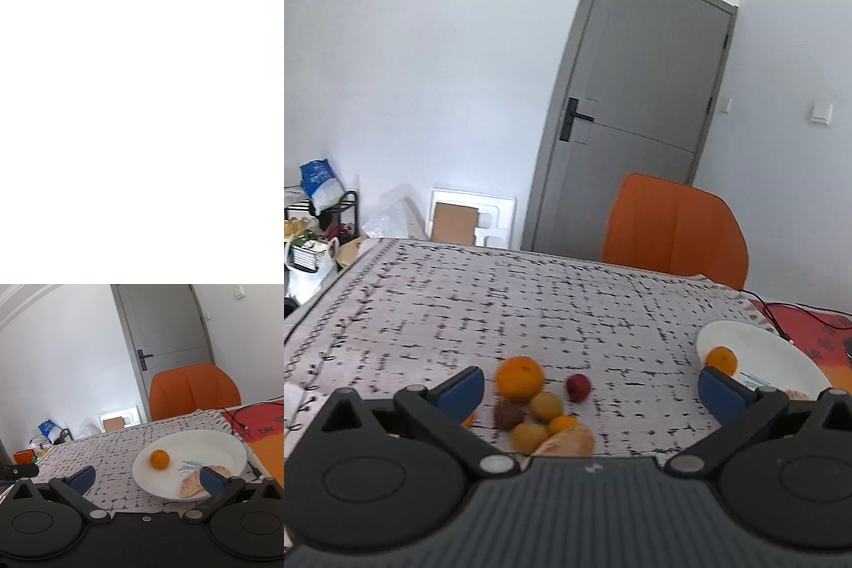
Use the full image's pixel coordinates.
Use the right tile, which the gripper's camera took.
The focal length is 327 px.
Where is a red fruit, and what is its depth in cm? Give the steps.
Location: (578, 387)
Opposite edges: (574, 374), (583, 401)
Span in pixels = sqrt((583 - 574)^2 + (401 - 374)^2) = 28 px
True span: about 2.6 cm
Depth = focal length * true span / span in pixels = 327 * 2.6 / 28 = 30.4 cm
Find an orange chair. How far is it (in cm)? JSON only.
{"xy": [675, 232], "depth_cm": 89.2}
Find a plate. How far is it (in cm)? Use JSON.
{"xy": [775, 354], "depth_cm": 40.2}
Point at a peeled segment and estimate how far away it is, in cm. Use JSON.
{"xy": [570, 442], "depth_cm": 21.0}
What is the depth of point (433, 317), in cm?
33.0
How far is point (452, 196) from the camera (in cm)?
155.1
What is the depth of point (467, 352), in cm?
29.5
